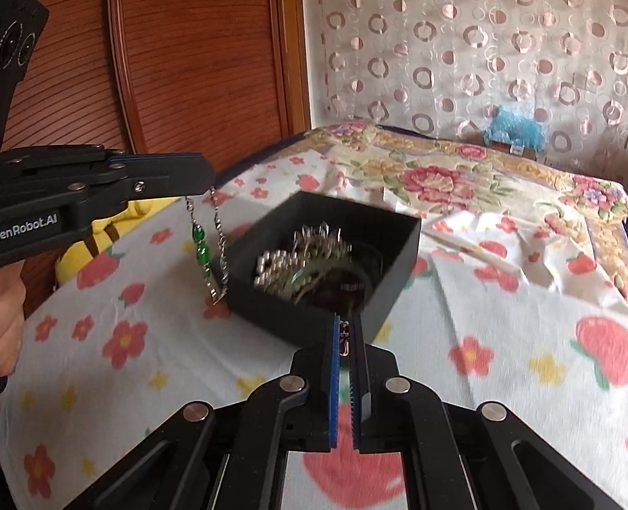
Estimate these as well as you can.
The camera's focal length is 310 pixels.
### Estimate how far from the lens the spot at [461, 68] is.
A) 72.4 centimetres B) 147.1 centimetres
B)

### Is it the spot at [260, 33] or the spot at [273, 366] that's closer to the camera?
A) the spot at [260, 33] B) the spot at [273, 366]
B)

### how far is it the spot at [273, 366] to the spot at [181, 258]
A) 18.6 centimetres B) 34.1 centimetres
A)

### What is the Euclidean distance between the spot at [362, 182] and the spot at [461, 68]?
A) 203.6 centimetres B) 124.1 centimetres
B)

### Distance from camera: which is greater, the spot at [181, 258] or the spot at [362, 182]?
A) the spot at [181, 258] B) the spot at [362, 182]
B)

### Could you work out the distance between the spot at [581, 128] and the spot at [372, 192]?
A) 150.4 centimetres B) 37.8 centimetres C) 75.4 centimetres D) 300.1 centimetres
A)

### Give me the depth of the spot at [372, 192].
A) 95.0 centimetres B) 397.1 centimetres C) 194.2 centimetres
A)

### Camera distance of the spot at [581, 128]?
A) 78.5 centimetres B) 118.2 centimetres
B)

